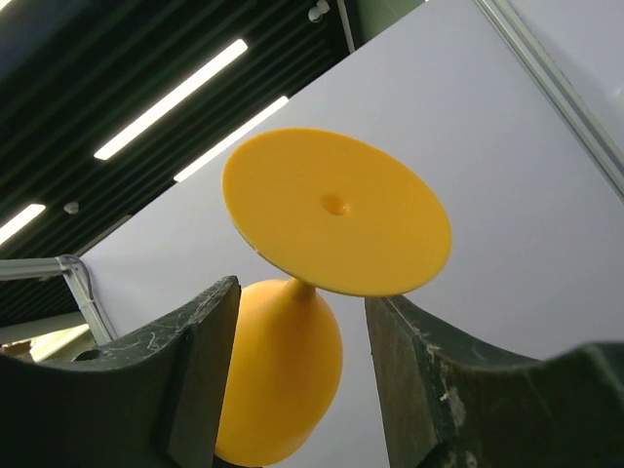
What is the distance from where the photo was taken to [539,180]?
0.660 m

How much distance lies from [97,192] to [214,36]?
1.501 metres

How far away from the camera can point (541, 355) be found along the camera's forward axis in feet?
2.175

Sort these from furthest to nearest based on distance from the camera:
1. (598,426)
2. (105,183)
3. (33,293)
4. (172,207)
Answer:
(33,293)
(105,183)
(172,207)
(598,426)

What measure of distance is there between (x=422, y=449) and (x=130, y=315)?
917mm

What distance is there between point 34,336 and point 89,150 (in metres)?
1.999

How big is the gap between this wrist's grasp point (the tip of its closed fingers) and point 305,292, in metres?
0.010

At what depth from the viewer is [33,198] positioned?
2.518 metres

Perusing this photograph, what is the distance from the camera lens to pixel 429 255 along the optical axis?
111mm

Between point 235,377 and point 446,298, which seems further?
point 446,298

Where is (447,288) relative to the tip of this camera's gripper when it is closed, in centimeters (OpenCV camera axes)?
(25.9, 7.3, 55.2)

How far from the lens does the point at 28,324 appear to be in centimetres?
336.7

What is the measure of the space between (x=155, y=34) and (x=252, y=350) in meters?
2.238

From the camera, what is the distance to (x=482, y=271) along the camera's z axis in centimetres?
68.6

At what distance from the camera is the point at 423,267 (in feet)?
0.353

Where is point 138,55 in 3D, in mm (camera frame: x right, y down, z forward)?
(-882, -963, 1994)

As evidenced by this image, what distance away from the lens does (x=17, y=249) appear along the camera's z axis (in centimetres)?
293.0

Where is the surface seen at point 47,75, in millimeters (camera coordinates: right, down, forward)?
(-1270, -797, 1854)

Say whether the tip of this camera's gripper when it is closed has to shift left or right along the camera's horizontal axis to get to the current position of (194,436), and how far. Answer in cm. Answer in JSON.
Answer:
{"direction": "left", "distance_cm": 2.4}

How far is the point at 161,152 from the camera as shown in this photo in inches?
112.49

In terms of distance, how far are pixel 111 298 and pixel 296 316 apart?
2.837 ft

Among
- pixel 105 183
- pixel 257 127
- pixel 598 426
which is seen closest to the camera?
pixel 598 426

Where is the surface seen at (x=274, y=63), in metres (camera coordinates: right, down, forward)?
(-0.217, -1.174, 2.566)

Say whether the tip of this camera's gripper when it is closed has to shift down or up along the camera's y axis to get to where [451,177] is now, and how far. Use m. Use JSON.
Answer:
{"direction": "up", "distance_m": 0.128}

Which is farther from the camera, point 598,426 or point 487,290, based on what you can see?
point 487,290

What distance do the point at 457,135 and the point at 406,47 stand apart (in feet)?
0.632
